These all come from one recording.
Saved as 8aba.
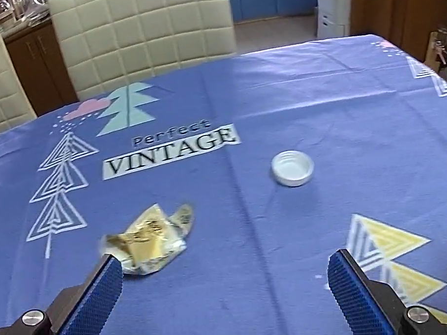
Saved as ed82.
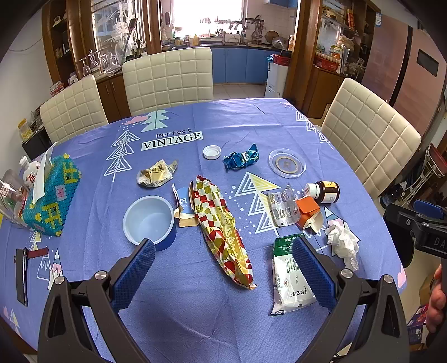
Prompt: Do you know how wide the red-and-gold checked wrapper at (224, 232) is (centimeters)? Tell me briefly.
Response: Around 5.3 centimetres, I'd say.

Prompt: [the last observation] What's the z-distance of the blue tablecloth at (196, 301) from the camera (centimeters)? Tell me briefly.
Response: Looks like 21.3 centimetres.

